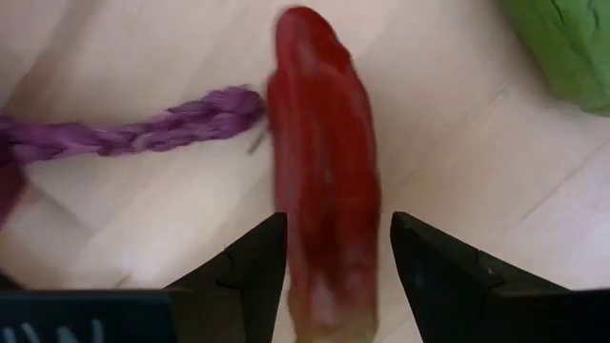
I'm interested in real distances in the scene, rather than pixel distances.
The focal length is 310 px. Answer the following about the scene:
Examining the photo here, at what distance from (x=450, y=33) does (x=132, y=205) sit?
0.495 ft

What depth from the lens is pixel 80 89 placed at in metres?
0.12

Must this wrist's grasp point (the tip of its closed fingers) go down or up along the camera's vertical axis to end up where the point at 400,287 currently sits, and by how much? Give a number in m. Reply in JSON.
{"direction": "down", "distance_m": 0.032}

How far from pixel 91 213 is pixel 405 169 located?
13.7cm

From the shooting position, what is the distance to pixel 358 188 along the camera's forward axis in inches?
3.94

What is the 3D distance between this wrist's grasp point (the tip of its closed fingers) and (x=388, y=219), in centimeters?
3.6

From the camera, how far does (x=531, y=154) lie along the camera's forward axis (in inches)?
5.21

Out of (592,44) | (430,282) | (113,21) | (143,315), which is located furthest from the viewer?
(113,21)

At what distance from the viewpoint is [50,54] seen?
121 millimetres

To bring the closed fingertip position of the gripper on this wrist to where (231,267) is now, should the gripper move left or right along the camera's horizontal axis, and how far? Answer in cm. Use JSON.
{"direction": "left", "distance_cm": 2.7}

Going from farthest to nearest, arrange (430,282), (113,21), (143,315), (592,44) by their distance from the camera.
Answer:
1. (113,21)
2. (592,44)
3. (430,282)
4. (143,315)

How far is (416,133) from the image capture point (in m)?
0.13

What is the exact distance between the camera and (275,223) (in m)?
0.09

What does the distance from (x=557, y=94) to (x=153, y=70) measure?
0.15 meters

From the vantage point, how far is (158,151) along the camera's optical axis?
0.12 meters

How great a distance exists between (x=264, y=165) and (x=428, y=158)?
7.0 cm

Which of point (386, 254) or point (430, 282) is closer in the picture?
point (430, 282)

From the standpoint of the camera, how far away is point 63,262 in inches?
5.33

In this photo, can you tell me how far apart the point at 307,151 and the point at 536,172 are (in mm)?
106

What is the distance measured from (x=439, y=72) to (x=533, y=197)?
70mm

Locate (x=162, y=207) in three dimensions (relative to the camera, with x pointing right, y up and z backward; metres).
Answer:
(-0.063, -0.014, -0.133)

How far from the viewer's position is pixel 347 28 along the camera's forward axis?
0.403 ft

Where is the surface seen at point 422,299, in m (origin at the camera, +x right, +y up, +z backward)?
(0.029, -0.031, -0.077)

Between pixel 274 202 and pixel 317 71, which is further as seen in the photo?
pixel 274 202

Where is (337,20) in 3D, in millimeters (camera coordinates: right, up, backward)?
(12, 61, -122)

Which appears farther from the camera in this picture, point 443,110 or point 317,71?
point 443,110

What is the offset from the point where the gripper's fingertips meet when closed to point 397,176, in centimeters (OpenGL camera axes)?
(2.9, 1.8, -2.3)
